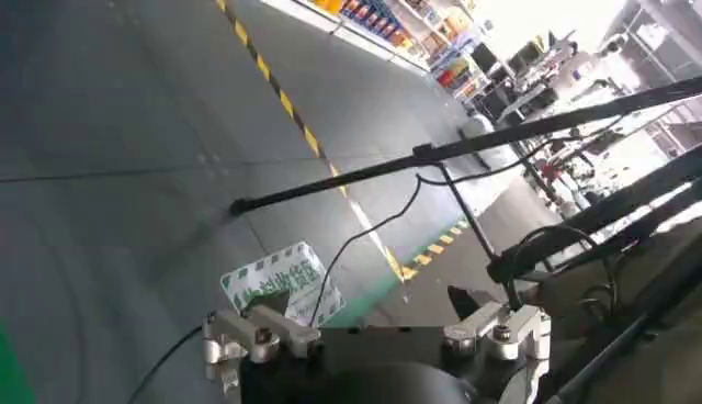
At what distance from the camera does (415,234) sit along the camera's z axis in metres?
1.58

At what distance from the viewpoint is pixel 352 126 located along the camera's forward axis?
1.79m

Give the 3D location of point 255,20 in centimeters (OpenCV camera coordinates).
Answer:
(-47.1, -88.4, 169.4)

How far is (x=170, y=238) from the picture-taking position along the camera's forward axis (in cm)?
71.9

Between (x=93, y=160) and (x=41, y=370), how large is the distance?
39.0 centimetres

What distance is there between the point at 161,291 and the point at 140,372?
0.466 ft

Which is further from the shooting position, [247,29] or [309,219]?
[247,29]

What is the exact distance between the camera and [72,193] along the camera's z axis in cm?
63.1

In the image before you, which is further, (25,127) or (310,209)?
(310,209)

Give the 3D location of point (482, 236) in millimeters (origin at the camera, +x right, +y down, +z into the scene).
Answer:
(203, 44, 580)

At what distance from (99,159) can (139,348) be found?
14.94 inches

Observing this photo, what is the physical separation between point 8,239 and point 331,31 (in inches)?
92.86

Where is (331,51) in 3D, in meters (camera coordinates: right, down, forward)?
(-0.148, -0.991, 2.276)

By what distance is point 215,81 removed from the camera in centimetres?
115.3

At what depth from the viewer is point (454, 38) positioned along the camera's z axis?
3.72 meters

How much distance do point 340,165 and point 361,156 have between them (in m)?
0.22

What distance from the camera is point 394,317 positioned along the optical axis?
1109 millimetres

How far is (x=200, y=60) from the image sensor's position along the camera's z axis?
3.796ft

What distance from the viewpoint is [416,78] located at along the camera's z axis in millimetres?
3912

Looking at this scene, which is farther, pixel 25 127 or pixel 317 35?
pixel 317 35

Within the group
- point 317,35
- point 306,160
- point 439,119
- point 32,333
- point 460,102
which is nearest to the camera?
point 32,333

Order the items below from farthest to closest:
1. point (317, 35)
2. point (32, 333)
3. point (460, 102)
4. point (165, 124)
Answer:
point (460, 102)
point (317, 35)
point (165, 124)
point (32, 333)

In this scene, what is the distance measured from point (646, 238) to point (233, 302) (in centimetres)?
74.3
